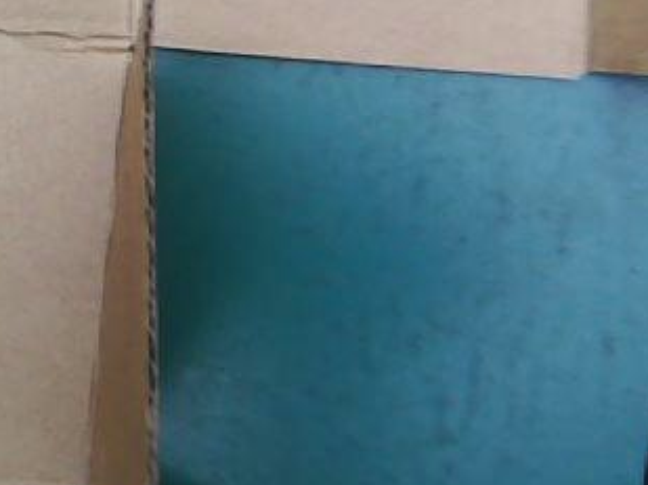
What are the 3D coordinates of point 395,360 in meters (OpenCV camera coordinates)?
(0.016, 0.027, 0.242)

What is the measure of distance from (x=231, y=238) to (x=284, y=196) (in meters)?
0.016

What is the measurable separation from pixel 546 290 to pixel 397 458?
0.168 ft

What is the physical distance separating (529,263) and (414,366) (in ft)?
0.115

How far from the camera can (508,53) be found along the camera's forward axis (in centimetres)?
23.3

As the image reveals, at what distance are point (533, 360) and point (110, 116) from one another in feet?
0.365

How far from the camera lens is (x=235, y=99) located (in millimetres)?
234

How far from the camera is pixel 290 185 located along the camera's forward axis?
0.237m

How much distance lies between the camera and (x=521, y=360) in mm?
242

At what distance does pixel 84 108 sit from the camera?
0.766ft

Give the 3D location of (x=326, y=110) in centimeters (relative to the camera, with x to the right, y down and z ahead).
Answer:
(0.1, -3.0, 23.5)

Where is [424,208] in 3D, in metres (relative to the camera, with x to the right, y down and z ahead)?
(0.023, -0.008, 0.238)

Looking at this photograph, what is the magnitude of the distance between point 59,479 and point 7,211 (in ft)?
0.210

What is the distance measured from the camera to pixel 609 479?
0.805 feet

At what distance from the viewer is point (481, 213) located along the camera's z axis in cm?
23.8

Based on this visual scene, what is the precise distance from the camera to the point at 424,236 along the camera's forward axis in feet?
0.782

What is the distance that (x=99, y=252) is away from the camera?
0.237m

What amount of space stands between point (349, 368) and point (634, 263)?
0.068 meters
